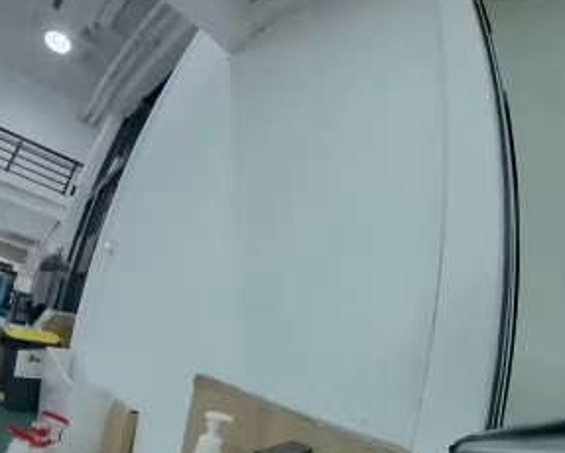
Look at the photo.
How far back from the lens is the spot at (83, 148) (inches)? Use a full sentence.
From the viewpoint of this photo, the spot at (83, 148) is 231.3 inches away.
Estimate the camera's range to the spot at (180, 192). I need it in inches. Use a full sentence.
In camera coordinates, the spot at (180, 192) has a depth of 54.9 inches.
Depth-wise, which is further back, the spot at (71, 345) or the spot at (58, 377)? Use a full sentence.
Comparing the spot at (71, 345) with the spot at (58, 377), the object at greater depth is the spot at (71, 345).
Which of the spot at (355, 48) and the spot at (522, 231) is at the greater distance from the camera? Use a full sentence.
Of the spot at (355, 48) and the spot at (522, 231), the one farther from the camera is the spot at (355, 48).
